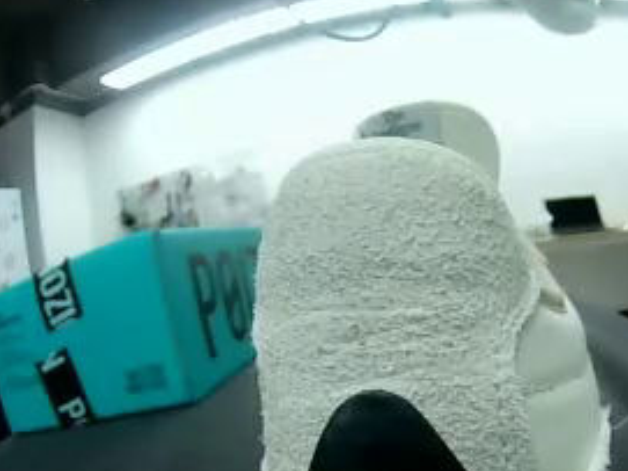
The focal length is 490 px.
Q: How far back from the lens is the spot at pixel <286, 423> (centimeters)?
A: around 8.4 centimeters
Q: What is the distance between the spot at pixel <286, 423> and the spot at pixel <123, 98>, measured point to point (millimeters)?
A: around 4234 millimeters
